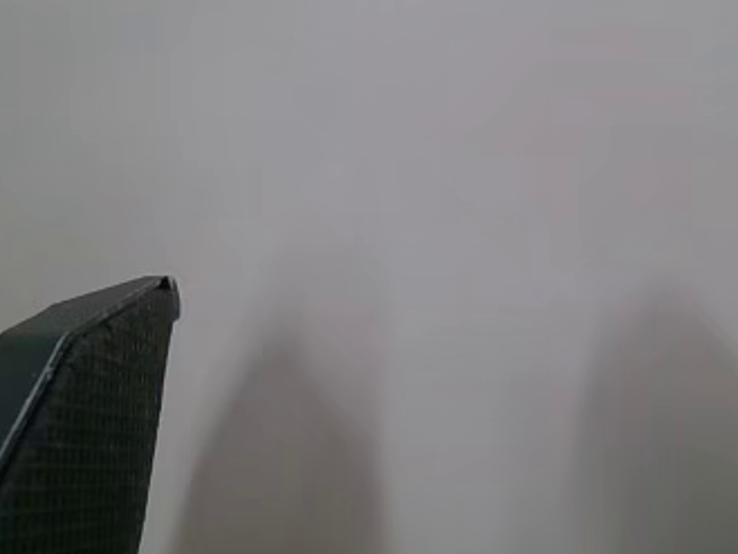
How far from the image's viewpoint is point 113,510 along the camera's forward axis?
7.8 centimetres

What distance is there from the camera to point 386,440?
0.115 meters

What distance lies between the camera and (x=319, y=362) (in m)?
0.122

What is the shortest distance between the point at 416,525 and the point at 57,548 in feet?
0.164

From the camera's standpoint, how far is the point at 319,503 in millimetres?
110

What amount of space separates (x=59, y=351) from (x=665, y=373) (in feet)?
0.256

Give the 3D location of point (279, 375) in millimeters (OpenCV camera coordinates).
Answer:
(-12, 13, 121)

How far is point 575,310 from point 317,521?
0.046 metres

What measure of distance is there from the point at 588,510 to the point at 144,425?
5.3 cm

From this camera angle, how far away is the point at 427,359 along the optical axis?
12.2 centimetres

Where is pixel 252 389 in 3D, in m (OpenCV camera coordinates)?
(-0.016, 0.015, 0.120)

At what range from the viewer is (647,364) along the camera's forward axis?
11.8cm

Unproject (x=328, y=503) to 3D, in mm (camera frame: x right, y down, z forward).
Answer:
(-5, 28, 109)

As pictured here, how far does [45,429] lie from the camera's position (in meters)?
0.068

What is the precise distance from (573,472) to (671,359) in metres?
0.021

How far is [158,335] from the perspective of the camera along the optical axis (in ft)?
0.310

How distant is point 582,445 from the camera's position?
0.366ft
